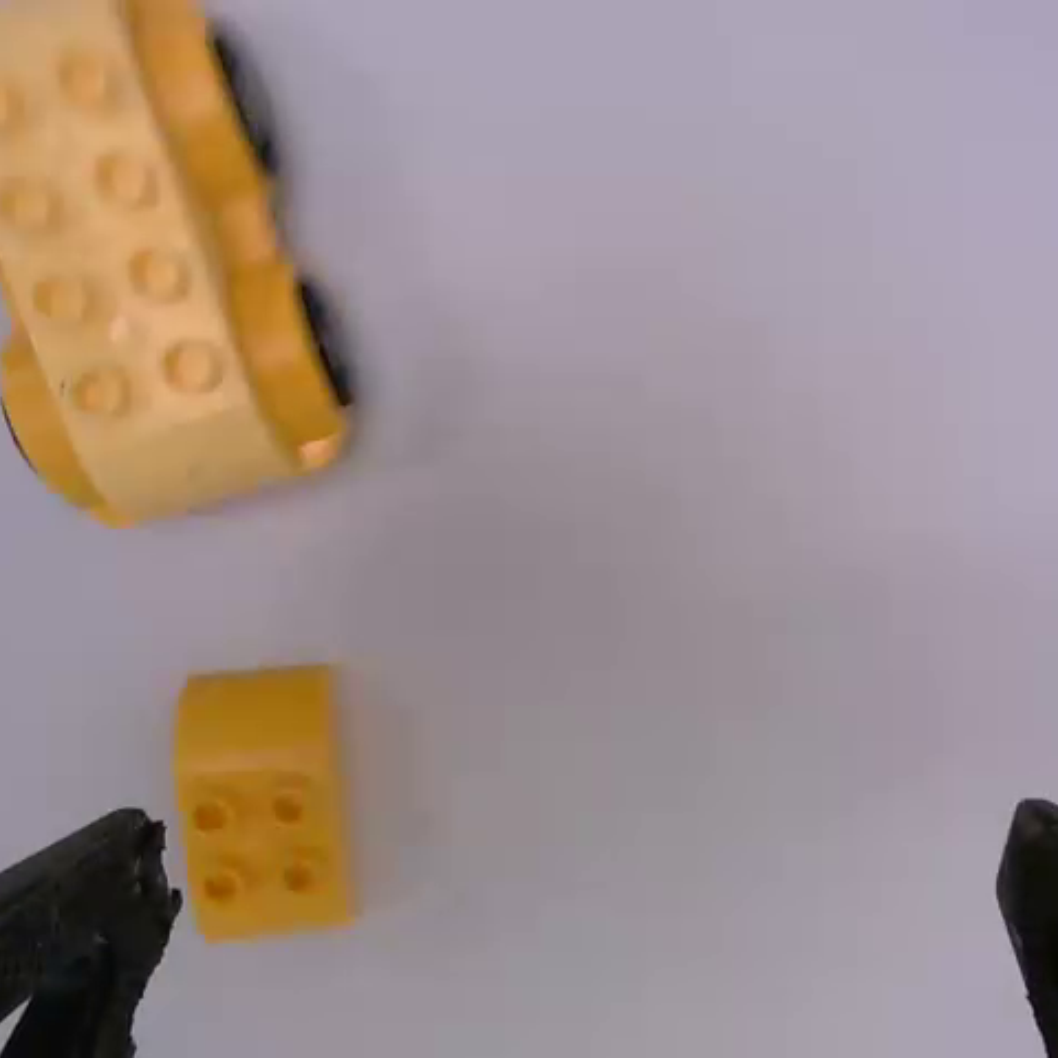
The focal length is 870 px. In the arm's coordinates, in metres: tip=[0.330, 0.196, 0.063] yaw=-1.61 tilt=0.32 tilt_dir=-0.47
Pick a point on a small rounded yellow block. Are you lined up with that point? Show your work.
Small rounded yellow block: at (254, 739)
Going straight down, the gripper lands at: (524, 624)
Gap right in the picture ≈ -0.054 m
Gap up in the picture ≈ -0.015 m
Picture right, in the arm's axes = (cos(yaw), sin(yaw)) = (cos(-1.61), sin(-1.61)) = (-0.039, -0.999)
Picture up, in the arm's axes = (-sin(yaw), cos(yaw)) = (0.999, -0.039)
Move = gap right × picture right + gap up × picture up = -0.054 × (-0.039, -0.999) + (-0.015) × (0.999, -0.039) = (-0.013, 0.055) m
New position = tip + move = (0.330, 0.196) + (-0.013, 0.055) = (0.317, 0.251) m
Length of the move = √((-0.013)² + 0.055²) = 0.057 m
Lined up (within 0.02 m)? 0.057 ≥ 0.02, so no
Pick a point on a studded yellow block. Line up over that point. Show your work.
Studded yellow block: at (69, 133)
Going straight down, the gripper lands at: (524, 624)
Gap right in the picture ≈ -0.069 m
Gap up in the picture ≈ 0.089 m
Picture right, in the arm's axes = (cos(yaw), sin(yaw)) = (cos(-1.61), sin(-1.61)) = (-0.039, -0.999)
Picture up, in the arm's axes = (-sin(yaw), cos(yaw)) = (0.999, -0.039)
Move = gap right × picture right + gap up × picture up = -0.069 × (-0.039, -0.999) + 0.089 × (0.999, -0.039) = (0.092, 0.065) m
New position = tip + move = (0.330, 0.196) + (0.092, 0.065) = (0.422, 0.261) m
Length of the move = √(0.092² + 0.065²) = 0.113 m
Lined up before moving (within 0.02 m)? 0.113 ≥ 0.02, so no
